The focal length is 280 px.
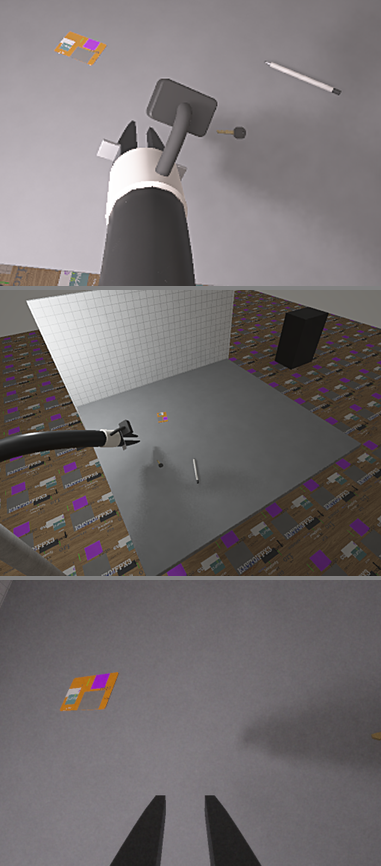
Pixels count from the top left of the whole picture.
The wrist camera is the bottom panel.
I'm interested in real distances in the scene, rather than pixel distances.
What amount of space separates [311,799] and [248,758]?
5.3cm

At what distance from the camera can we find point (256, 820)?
7.78 inches

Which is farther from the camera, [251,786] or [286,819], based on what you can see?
[251,786]

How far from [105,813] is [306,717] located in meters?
0.197

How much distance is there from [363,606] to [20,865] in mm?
403

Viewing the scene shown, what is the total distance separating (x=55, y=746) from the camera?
338mm

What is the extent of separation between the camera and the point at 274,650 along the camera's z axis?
259mm

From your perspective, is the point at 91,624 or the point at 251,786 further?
the point at 91,624

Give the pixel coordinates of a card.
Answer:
(90, 692)

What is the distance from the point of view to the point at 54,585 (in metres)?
0.606

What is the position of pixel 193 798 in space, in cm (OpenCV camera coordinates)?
(0.3, 6.2, 22.6)

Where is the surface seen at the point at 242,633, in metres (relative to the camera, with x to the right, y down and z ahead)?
(0.054, -0.092, 0.287)

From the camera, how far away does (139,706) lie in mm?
305

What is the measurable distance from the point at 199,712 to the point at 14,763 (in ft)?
0.883

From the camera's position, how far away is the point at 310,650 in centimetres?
24.3

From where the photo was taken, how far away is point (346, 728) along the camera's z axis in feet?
0.655

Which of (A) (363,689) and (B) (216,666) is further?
(B) (216,666)

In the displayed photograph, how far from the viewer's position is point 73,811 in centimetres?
27.6
